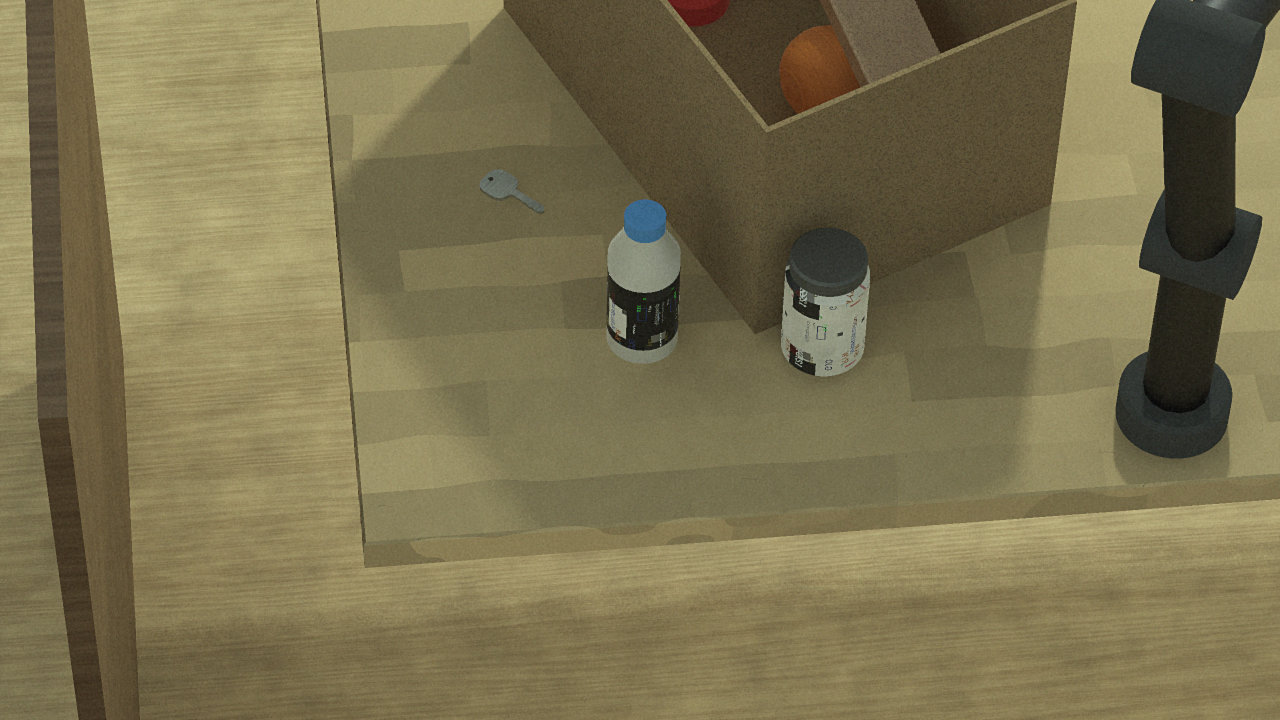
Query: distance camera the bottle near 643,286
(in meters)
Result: 3.29
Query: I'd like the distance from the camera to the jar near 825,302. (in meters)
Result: 3.28
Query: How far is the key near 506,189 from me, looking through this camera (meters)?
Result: 3.46
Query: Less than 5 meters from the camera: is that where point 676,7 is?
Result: yes
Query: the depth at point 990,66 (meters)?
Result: 3.29
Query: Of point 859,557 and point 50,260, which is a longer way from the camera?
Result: point 859,557
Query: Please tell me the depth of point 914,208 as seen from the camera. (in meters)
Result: 3.37
